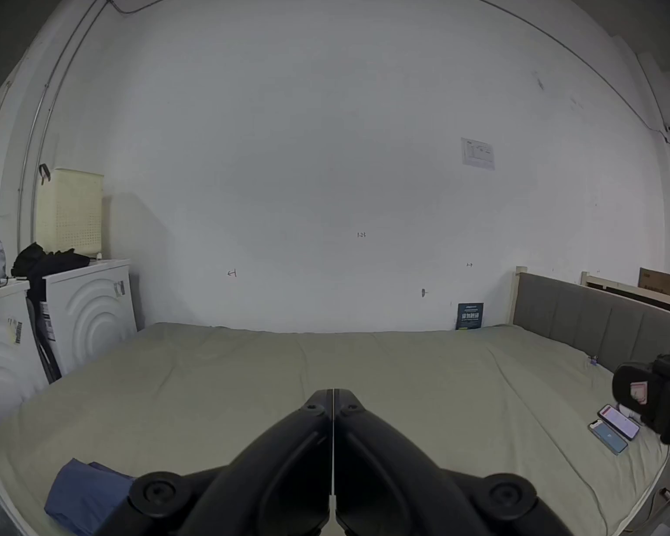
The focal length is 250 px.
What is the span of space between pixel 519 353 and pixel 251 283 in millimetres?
1277

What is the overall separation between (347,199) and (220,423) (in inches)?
41.14

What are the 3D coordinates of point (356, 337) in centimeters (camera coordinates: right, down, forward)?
(9.5, 31.2, 108.0)

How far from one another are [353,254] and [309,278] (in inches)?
9.64

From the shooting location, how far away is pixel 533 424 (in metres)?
0.417

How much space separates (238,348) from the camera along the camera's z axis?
2.921 ft

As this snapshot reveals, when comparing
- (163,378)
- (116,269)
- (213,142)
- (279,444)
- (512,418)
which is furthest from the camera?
(213,142)

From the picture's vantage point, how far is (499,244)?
1.227m

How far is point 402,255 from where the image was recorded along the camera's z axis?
47.67 inches

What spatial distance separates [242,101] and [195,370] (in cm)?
130.5

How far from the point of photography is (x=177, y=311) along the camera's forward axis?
1.190 meters

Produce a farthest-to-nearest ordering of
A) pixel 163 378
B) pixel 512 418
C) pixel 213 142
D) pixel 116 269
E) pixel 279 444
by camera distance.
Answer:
pixel 213 142, pixel 116 269, pixel 163 378, pixel 512 418, pixel 279 444

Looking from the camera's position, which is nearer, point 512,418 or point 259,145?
point 512,418

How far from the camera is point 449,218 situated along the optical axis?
1.203 m

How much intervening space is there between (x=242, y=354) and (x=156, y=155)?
48.00 inches

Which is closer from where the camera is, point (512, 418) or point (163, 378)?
point (512, 418)

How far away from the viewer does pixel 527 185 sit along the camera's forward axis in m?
1.198

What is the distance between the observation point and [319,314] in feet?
4.001

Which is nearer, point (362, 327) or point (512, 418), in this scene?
point (512, 418)

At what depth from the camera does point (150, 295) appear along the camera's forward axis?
1.176m

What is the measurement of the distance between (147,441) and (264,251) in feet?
3.118

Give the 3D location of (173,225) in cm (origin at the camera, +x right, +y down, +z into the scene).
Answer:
(-86.9, -24.4, 114.8)

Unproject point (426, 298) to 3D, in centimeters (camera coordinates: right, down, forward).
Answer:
(48.0, 15.8, 123.8)
